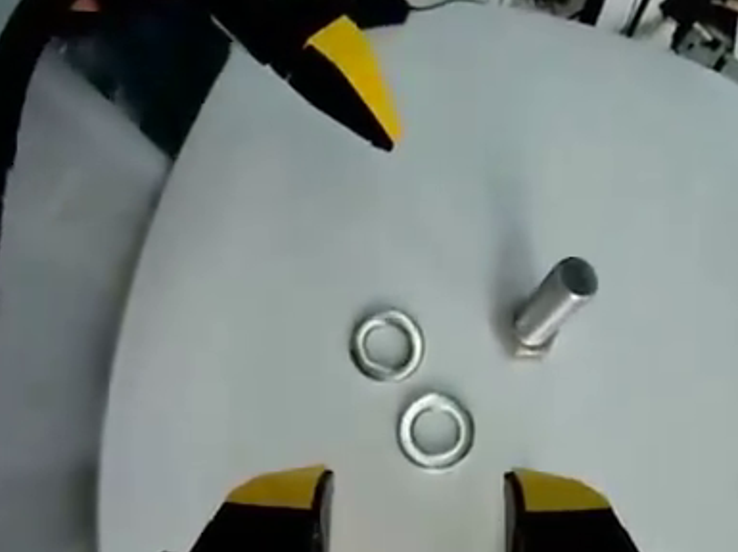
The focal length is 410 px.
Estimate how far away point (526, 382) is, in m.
0.189
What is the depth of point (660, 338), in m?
0.202
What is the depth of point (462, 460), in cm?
17.3
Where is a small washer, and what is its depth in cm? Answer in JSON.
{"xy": [434, 401], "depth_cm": 18.3}
